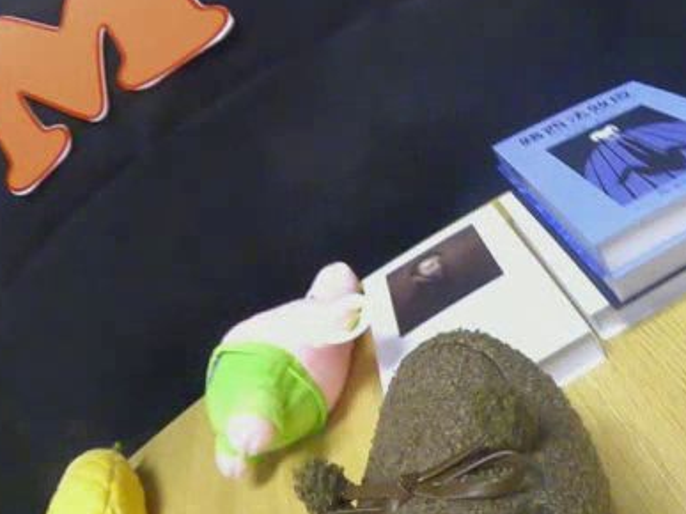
- Which is at a greater distance from the camera, the white book at (474, 295) or the spot at pixel (165, 392)?
- the spot at pixel (165, 392)
- What's the depth to the spot at pixel (640, 27) in inches? A rough figure will do.
- 26 inches
- What's the depth to the spot at pixel (603, 381) in inches? A rough figure will do.
- 14 inches
- Measure how much further back the spot at pixel (335, 146) is relative to the spot at pixel (392, 275). Measure in inches. A rough figure will do.
- 5 inches
- please estimate depth for the spot at pixel (406, 55)
Measure in inches. A rough figure will do.
- 27 inches
